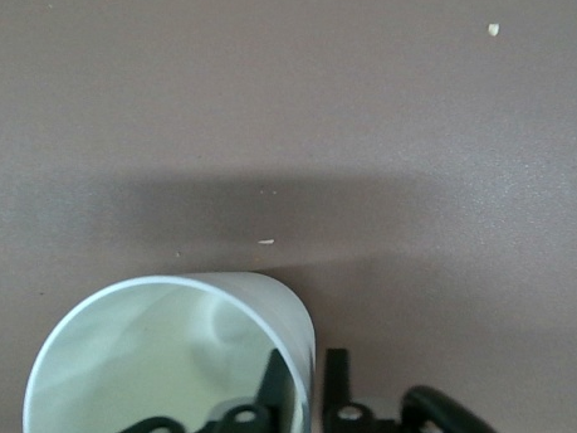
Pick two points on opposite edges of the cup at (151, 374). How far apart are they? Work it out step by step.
True span ≈ 7.2 cm
Endpoints: (34, 364), (311, 389)
Apparent span = √((311 - 34)² + (389 - 364)²) = 278 px
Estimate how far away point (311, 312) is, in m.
0.20
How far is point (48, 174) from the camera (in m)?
0.21
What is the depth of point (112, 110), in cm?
21.1
